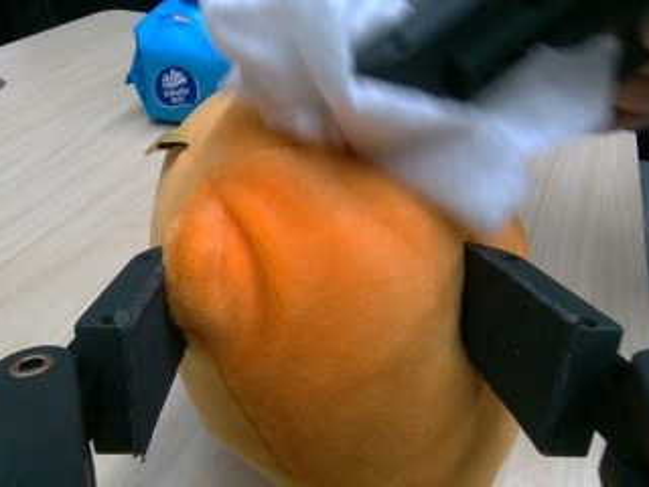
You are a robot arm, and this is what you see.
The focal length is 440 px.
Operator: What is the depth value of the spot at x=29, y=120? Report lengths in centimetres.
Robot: 32.6 cm.
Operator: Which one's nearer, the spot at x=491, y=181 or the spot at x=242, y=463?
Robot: The spot at x=491, y=181.
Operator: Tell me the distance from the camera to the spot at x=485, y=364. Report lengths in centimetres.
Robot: 8.6 cm.
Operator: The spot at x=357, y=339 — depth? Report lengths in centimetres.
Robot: 7.7 cm.
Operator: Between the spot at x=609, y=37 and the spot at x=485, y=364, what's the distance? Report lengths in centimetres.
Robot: 7.2 cm.
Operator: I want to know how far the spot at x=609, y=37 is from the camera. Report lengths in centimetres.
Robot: 9.6 cm.
